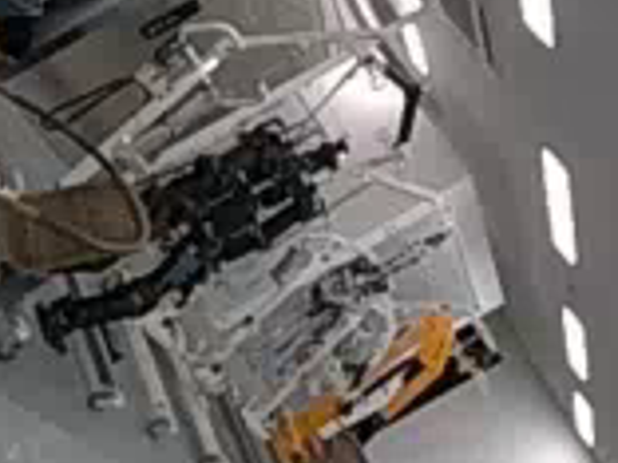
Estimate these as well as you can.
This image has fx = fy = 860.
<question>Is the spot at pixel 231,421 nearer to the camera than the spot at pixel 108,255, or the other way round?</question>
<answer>The spot at pixel 108,255 sits closer.</answer>
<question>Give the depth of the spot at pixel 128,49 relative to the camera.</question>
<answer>I'd say 4.97 m.</answer>
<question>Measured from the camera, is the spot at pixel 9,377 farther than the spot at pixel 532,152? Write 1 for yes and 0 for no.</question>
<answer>0</answer>
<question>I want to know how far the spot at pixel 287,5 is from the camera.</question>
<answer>5.36 m.</answer>
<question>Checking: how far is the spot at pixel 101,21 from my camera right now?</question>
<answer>4.89 m, roughly.</answer>
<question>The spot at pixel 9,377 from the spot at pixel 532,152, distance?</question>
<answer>Estimated: 4.19 m.</answer>
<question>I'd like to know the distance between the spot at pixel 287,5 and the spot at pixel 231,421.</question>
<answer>roughly 2.57 m</answer>
